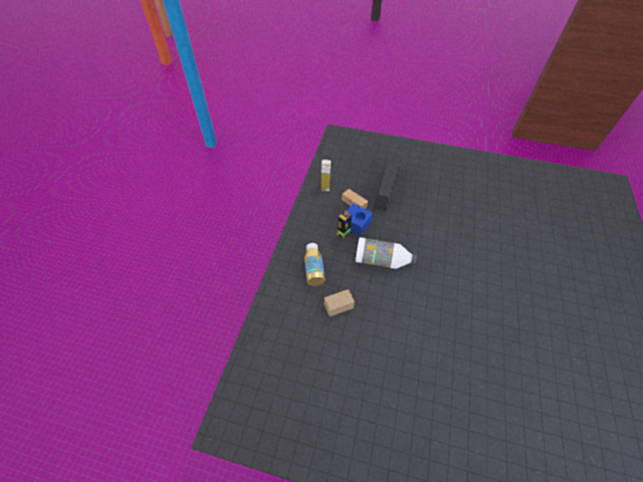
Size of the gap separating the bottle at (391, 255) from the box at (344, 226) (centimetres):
5.1
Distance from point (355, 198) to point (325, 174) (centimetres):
11.9
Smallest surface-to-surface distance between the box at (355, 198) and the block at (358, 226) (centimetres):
1.5
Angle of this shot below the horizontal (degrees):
53
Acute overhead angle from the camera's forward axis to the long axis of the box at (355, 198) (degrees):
48
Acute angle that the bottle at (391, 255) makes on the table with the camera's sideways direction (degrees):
12
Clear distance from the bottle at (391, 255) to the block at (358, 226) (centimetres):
4.1
